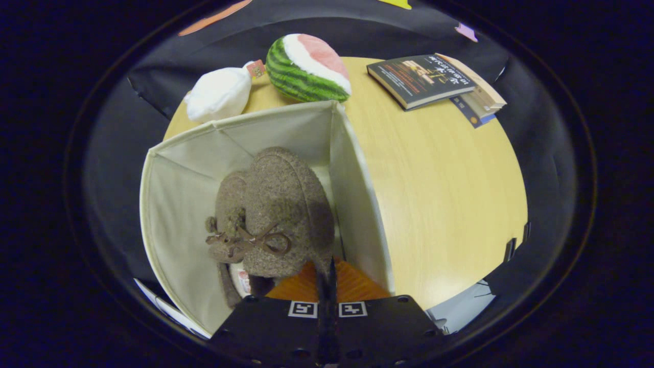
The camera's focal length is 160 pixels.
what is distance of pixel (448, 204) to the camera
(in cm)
25.5
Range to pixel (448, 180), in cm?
26.8
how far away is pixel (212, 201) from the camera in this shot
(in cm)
19.6
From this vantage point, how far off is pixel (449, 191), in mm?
261
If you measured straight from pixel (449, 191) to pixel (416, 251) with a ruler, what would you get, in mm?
145
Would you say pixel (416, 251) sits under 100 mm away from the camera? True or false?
false
